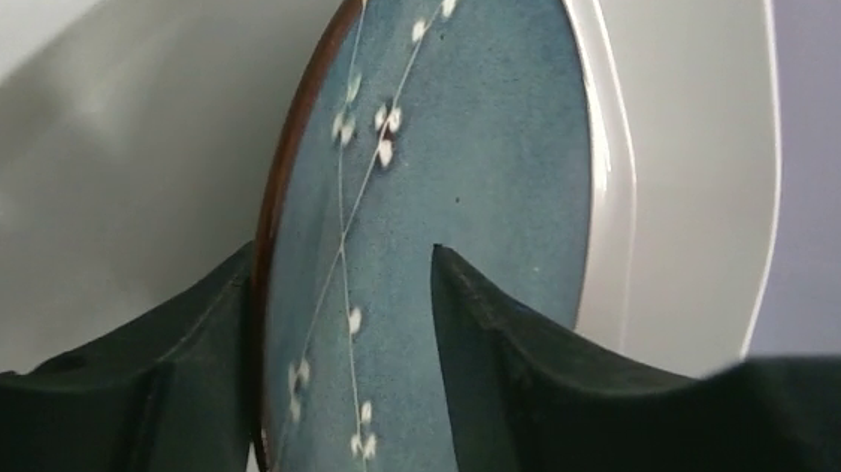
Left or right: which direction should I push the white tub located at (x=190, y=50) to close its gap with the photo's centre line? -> right
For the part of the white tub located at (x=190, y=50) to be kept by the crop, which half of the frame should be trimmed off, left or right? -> right
